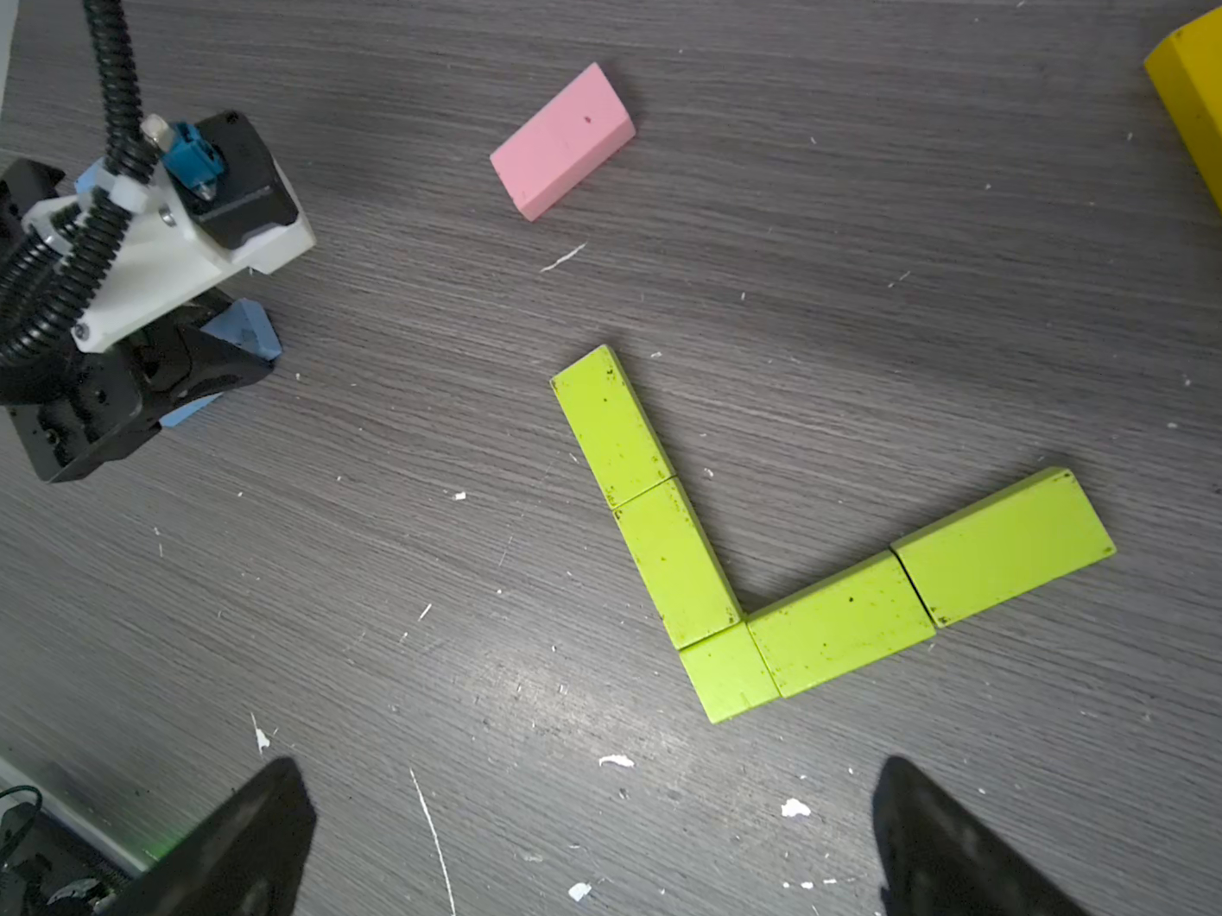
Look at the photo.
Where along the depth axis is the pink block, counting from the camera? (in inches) 9.8 inches
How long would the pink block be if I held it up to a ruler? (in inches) 2.3 inches
